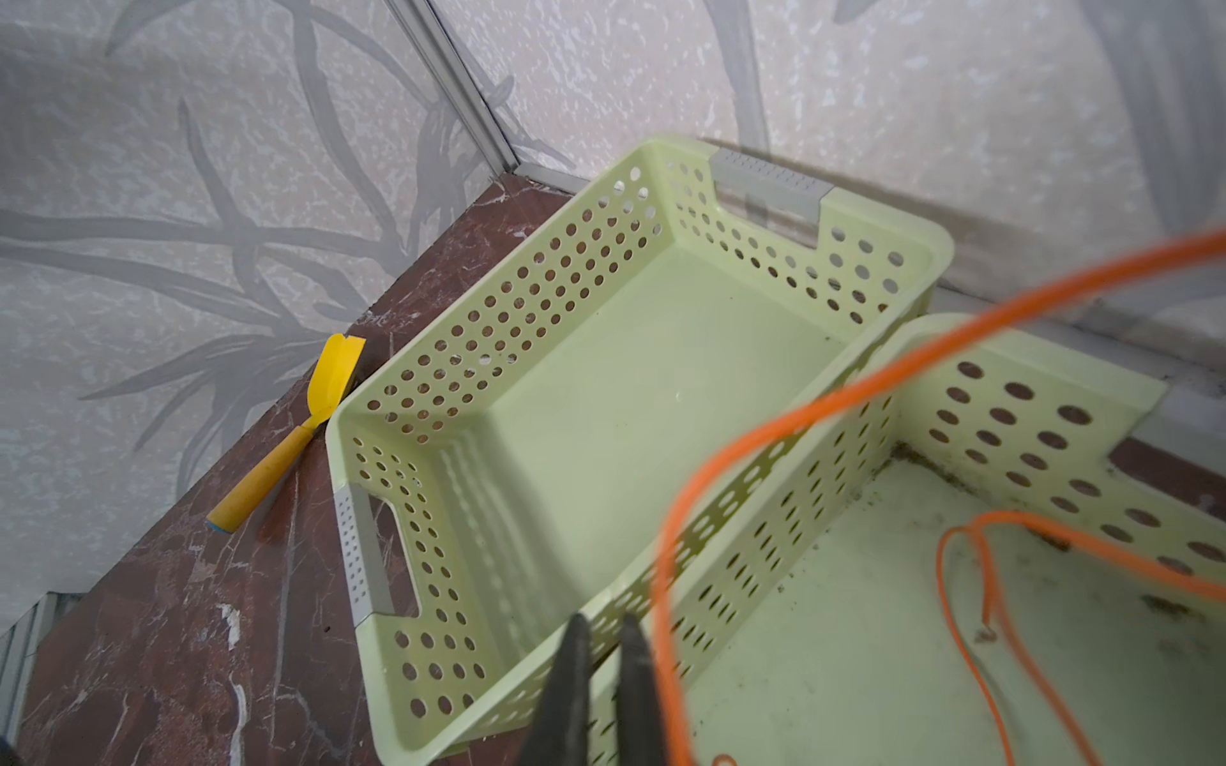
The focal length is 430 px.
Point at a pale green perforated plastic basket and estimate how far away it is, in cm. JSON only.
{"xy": [658, 323], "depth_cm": 31.9}
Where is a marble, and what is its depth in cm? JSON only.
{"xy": [198, 663], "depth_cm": 34.6}
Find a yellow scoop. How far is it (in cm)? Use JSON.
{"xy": [342, 349], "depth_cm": 45.1}
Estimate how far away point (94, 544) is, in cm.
50.6
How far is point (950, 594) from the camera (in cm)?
18.1
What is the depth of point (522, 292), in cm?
31.0
